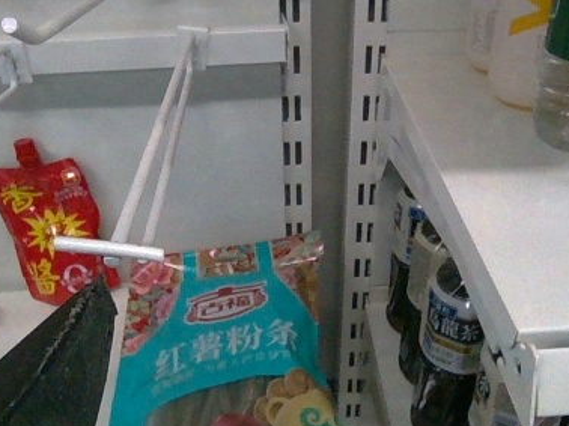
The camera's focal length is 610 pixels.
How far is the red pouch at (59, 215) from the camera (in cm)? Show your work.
Real size ≈ 8.8 cm
Endpoints: (10, 236), (95, 201)
Size in the image = √((95 − 10)² + (236 − 201)²) = 92 px
Distance = focal length × real size ÷ size in the image = 610 × 8.8 ÷ 92 = 58.3 cm
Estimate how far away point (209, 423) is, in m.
0.446
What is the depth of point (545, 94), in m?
0.390
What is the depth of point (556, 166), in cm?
37.8
